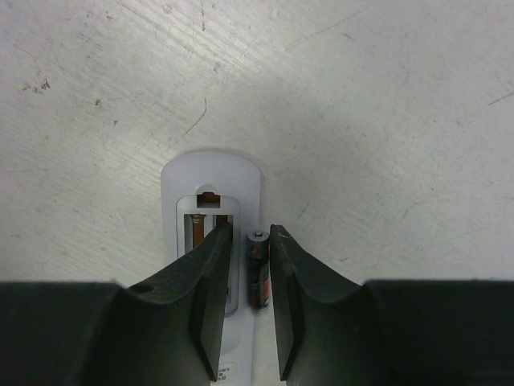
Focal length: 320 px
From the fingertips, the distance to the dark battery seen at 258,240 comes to 1.1 centimetres.
